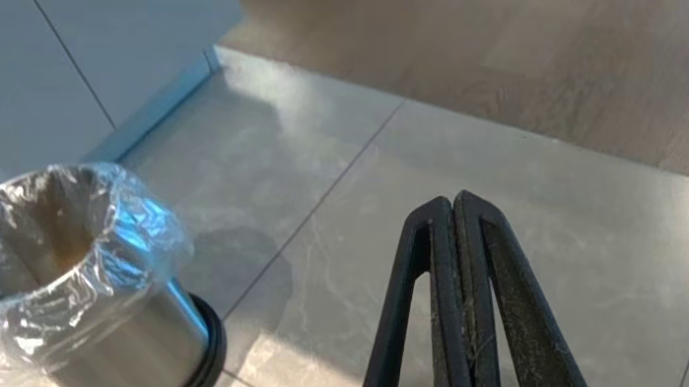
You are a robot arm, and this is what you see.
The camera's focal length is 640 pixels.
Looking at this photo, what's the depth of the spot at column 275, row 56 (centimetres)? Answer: about 131.9 cm
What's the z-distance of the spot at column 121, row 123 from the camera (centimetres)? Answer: about 110.0 cm
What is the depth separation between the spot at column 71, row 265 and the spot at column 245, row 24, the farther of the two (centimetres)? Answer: about 62.3 cm
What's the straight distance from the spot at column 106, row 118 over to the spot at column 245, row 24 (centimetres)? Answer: about 45.4 cm
